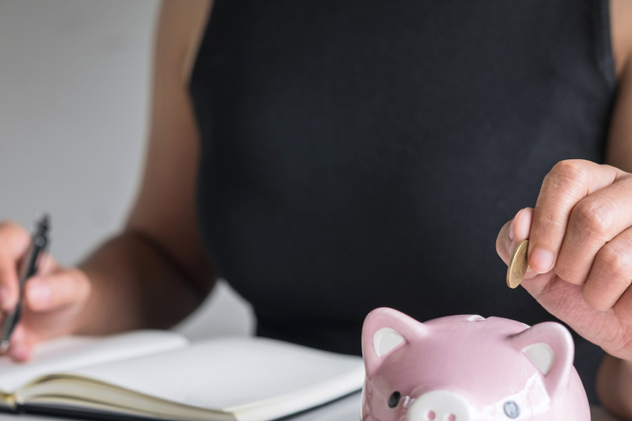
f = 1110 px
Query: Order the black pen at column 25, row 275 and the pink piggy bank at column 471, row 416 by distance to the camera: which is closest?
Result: The pink piggy bank.
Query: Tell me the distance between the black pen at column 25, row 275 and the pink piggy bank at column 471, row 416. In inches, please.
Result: Roughly 17.0 inches.
